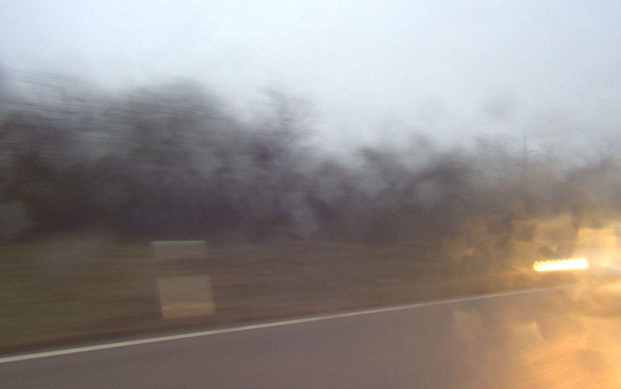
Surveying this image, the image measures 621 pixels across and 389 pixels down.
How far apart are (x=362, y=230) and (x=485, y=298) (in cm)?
495

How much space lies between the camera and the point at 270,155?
12.6m

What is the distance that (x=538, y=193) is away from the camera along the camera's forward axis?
1697 cm

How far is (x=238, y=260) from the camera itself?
9055 millimetres

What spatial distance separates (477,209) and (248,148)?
29.1ft

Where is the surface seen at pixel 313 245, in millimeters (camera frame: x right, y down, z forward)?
(59, 1240, 10534)

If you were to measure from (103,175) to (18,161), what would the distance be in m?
1.60

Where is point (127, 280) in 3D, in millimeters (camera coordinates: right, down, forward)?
(-3361, 1505, 7448)

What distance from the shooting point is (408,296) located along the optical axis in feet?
24.3

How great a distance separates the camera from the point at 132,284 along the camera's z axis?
291 inches

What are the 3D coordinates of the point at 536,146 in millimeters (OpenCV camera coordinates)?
(9183, -1854, 17246)

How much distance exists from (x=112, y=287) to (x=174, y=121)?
4.58 m

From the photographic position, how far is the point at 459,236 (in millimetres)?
14007

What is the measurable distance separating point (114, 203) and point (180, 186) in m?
1.53

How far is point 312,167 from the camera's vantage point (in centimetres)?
1253

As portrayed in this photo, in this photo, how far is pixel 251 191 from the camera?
11409 mm

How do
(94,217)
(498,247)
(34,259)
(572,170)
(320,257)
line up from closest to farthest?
(34,259)
(94,217)
(320,257)
(498,247)
(572,170)

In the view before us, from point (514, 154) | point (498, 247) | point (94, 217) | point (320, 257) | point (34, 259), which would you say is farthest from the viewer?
point (514, 154)

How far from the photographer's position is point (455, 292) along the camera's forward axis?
306 inches

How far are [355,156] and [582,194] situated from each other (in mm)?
12406

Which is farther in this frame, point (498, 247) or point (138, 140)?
point (498, 247)

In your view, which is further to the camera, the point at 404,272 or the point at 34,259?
the point at 404,272

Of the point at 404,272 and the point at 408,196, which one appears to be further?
the point at 408,196
